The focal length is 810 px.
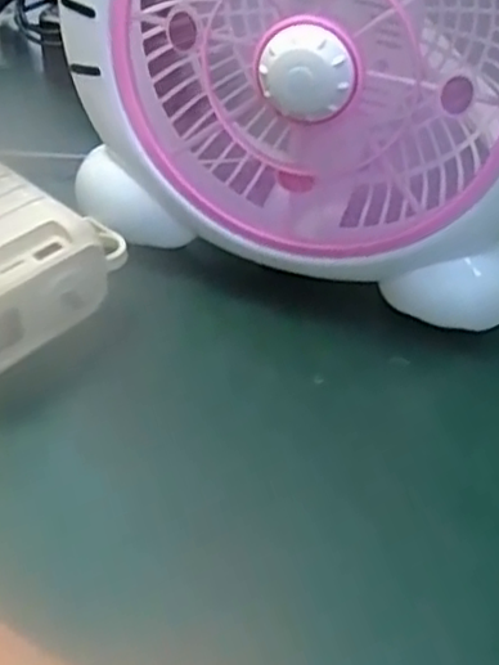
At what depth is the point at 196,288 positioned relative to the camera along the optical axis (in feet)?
1.419

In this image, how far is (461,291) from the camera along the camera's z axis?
15.75 inches

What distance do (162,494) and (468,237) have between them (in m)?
0.181

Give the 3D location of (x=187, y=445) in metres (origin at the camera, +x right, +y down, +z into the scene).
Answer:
(-0.027, 0.049, 0.371)

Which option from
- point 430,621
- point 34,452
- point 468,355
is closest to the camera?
point 430,621

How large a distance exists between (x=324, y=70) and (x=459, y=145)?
0.147 metres

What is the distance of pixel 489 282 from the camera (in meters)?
0.397

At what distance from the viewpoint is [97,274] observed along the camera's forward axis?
1.263ft

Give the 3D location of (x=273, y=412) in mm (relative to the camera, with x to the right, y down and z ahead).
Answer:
(12, 36, 385)

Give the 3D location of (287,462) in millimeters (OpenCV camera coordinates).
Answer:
(17, 57, 368)

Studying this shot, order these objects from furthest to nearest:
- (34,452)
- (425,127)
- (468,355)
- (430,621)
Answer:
(425,127)
(468,355)
(34,452)
(430,621)

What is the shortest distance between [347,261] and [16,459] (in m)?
0.177

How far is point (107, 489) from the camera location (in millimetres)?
366

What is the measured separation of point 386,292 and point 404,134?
11.4 cm

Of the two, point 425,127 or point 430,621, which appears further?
point 425,127

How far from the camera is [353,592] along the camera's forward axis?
0.336 metres

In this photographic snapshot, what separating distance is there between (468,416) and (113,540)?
0.557 feet

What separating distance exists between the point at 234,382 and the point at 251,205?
107 millimetres

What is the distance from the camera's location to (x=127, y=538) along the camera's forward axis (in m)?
0.357

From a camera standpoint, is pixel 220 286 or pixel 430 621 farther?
pixel 220 286

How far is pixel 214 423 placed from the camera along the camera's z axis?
37.6cm

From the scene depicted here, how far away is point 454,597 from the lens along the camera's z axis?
33.1cm

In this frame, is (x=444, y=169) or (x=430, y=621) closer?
(x=430, y=621)
